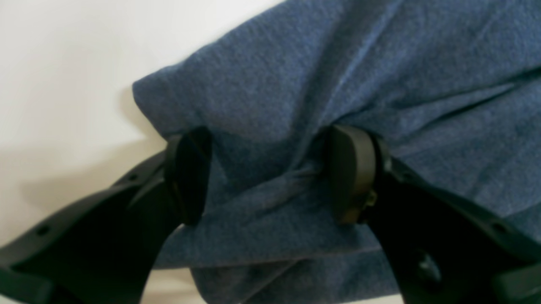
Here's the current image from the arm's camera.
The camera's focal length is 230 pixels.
What's the depth to point (252,204)? [meters] Round it. Answer in a sentence.
Its depth is about 0.11 meters.
From where this photo was taken, how far away is the shirt @ (295,84)? [meters] Round it. Tell me briefly.
About 0.10 meters from the camera.
Give the depth of point (167,19) relative to the camera. [meters] Round it. Answer in a sentence.
I'd say 0.12 meters.
Give me the depth of point (370,120). [meters] Round it. Tell me briefly.
Roughly 0.11 meters.
